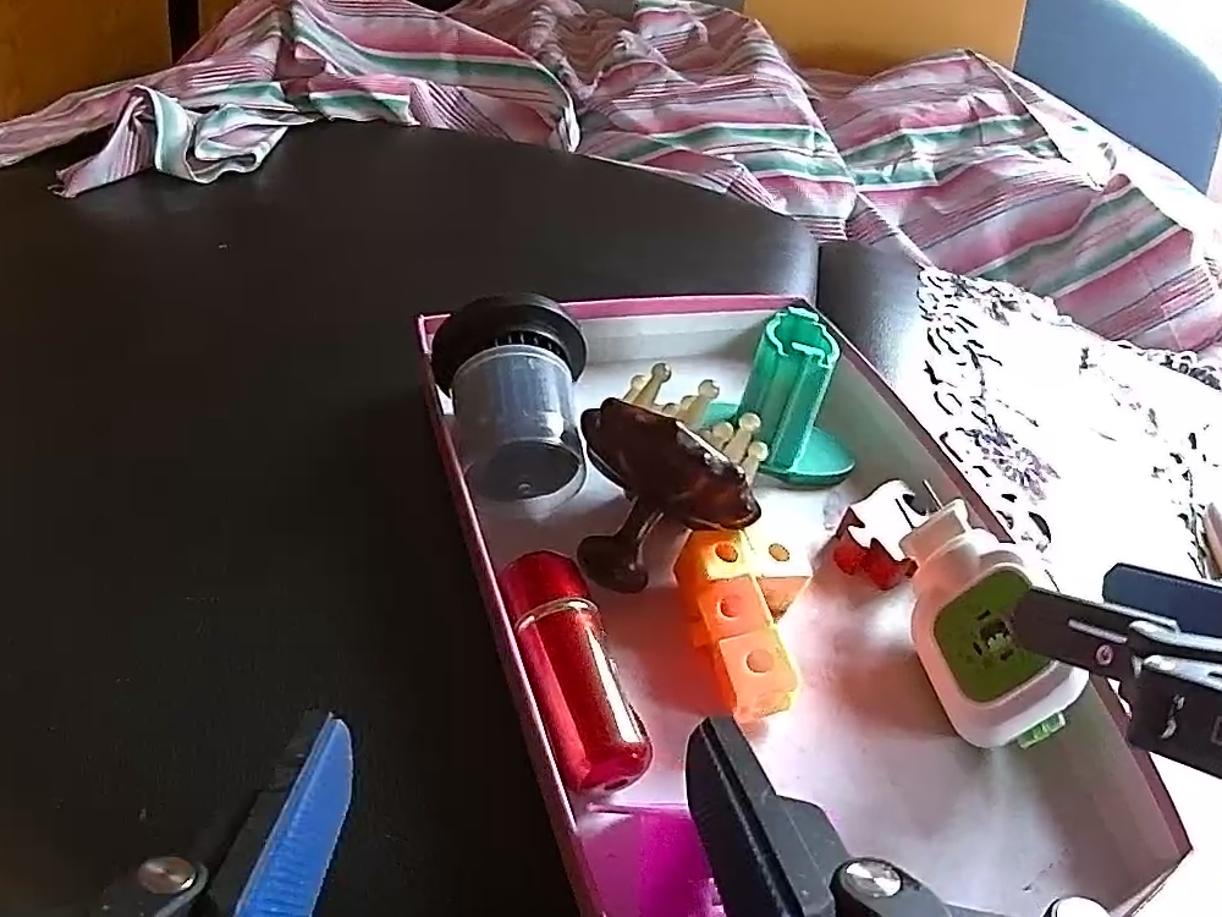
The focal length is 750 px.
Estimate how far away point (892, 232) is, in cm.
59.6
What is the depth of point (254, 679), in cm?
21.5
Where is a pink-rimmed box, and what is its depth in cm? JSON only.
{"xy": [1074, 814], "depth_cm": 18.8}
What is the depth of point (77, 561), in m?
0.237
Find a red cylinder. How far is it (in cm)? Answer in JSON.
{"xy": [593, 725], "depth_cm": 18.6}
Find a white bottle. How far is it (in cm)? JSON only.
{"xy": [1000, 692], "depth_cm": 18.5}
